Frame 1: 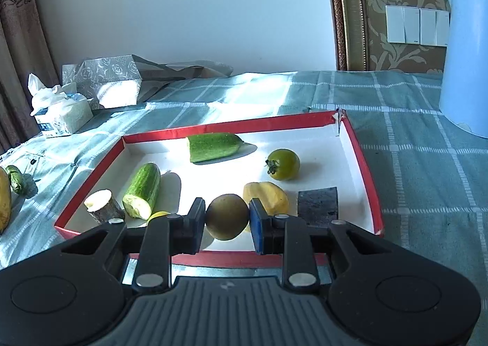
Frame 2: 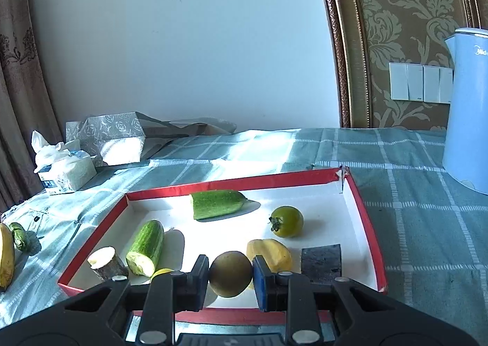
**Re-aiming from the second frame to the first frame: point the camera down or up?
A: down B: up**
A

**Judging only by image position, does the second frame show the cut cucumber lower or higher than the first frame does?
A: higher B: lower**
B

